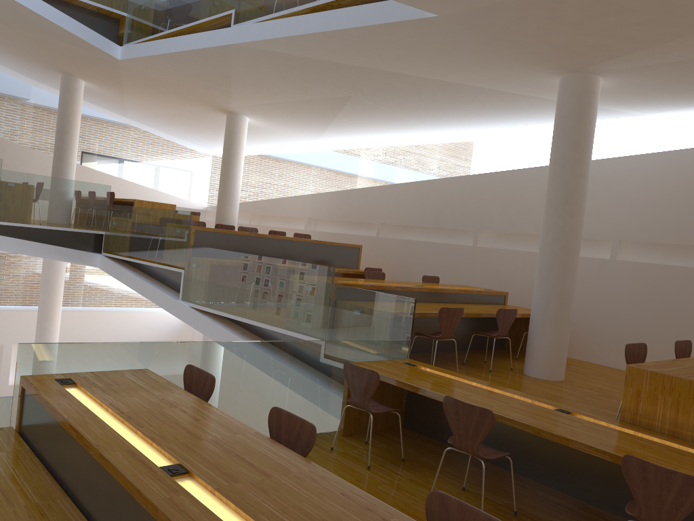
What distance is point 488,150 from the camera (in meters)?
9.53

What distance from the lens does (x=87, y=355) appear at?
12.4ft

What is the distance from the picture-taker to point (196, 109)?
1207 centimetres

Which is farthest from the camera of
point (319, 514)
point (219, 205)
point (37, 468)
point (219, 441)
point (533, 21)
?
point (219, 205)

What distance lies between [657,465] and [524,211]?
6.31m

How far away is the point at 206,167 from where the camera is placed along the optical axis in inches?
636

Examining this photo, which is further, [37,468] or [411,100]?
[411,100]

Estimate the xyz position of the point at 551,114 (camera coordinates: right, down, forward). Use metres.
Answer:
(2.79, -1.99, 8.20)

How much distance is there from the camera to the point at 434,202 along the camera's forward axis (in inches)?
399

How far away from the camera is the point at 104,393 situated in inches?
131

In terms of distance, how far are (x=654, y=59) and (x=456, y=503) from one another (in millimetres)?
5068

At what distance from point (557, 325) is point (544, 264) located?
0.66 m

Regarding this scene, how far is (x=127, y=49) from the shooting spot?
31.6ft

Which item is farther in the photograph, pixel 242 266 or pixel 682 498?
pixel 242 266

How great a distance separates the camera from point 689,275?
280 inches

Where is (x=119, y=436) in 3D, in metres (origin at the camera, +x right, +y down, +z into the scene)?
(-1.02, 0.79, 2.69)

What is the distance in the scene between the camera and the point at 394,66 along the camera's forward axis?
7.31 metres

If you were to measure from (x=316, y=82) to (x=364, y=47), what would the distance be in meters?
1.93

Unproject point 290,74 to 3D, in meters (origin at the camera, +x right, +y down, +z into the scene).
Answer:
(-0.79, -2.60, 8.41)

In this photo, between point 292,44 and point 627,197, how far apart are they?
464 centimetres

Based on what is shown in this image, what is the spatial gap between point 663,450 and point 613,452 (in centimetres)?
39

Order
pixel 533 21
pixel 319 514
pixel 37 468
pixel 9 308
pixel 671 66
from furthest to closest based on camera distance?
pixel 9 308 > pixel 671 66 > pixel 533 21 > pixel 37 468 > pixel 319 514

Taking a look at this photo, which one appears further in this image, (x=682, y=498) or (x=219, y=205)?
(x=219, y=205)
